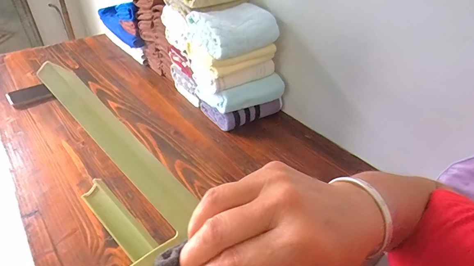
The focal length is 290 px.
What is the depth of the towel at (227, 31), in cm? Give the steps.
Opposite edges: (187, 38), (277, 23)
True span ≈ 20.2 cm
Span in the image = √((277 − 187)² + (38 − 23)²) = 91 px
Distance from the camera = focal length × true span / span in the image = 290 × 20.2 / 91 = 64.4 cm
